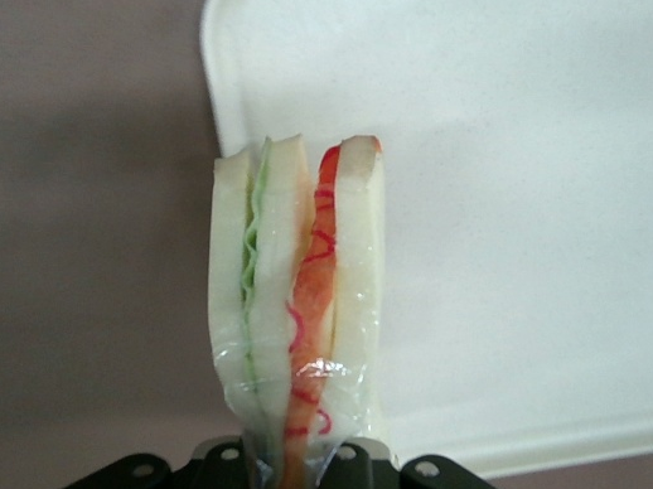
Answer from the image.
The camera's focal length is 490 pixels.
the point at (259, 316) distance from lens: 0.12 m
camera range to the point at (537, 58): 0.20 m
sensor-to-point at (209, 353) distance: 0.24 m
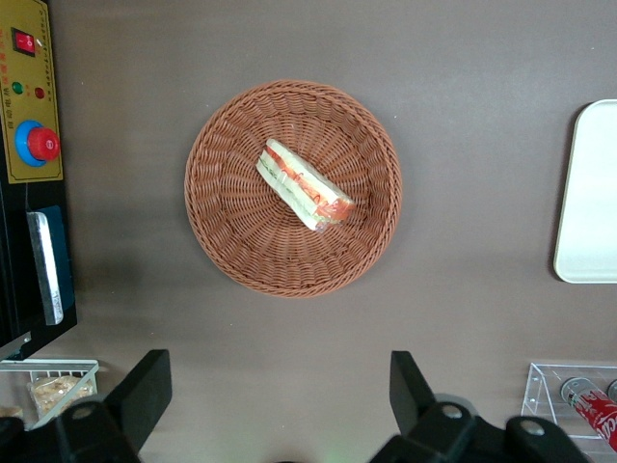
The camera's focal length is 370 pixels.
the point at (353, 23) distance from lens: 0.50 m
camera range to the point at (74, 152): 0.55 m
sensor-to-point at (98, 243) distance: 0.59 m
